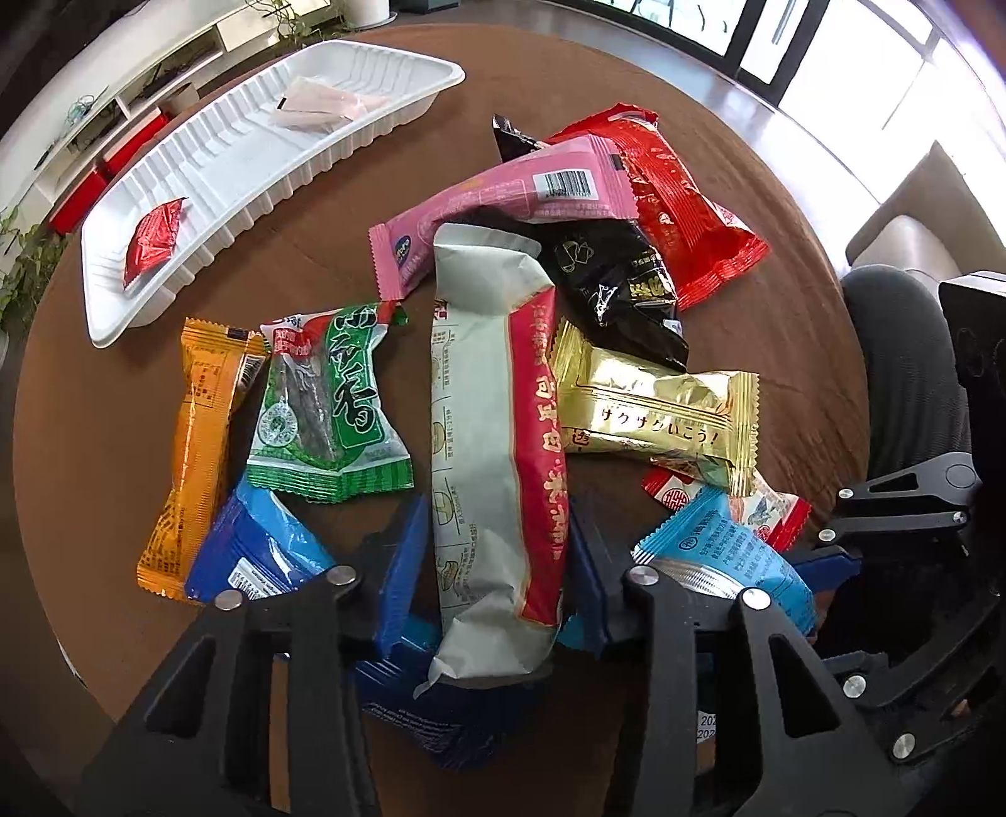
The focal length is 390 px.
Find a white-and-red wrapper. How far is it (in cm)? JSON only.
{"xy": [501, 506], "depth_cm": 10.3}
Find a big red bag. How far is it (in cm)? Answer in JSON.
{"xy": [703, 245], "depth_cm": 15.6}
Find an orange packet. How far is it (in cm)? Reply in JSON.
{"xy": [221, 359], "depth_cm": 12.9}
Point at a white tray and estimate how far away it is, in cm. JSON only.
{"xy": [232, 163], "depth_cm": 20.2}
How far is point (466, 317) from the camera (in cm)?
12.8
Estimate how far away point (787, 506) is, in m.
0.125
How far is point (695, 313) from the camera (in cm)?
17.1
